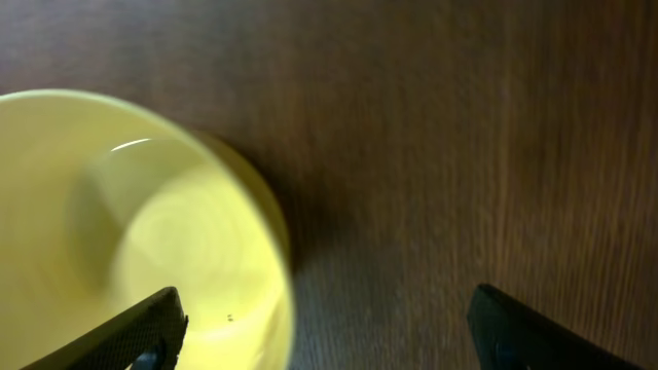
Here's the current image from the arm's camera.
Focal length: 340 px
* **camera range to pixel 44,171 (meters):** 0.121
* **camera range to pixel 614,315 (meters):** 0.131
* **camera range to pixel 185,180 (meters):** 0.134
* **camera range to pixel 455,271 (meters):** 0.134
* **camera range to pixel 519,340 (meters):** 0.072
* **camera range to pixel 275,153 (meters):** 0.131
